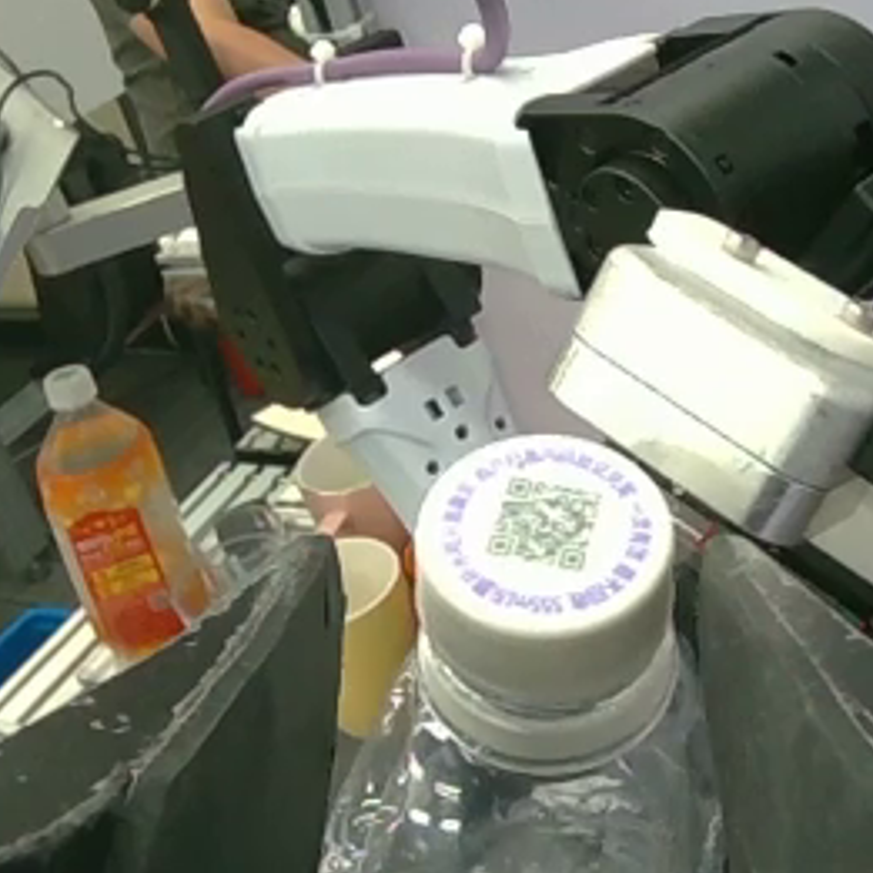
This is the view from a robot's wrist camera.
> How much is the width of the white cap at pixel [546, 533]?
Best guess: 3 centimeters.
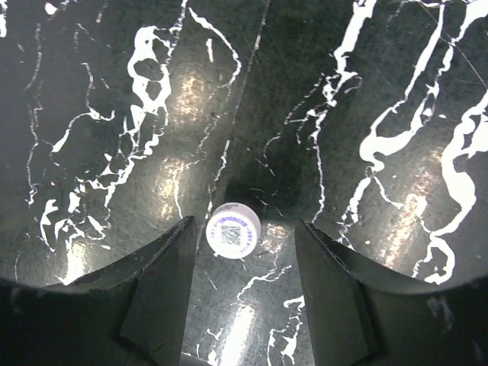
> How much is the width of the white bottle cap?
Best guess: 3 centimeters.
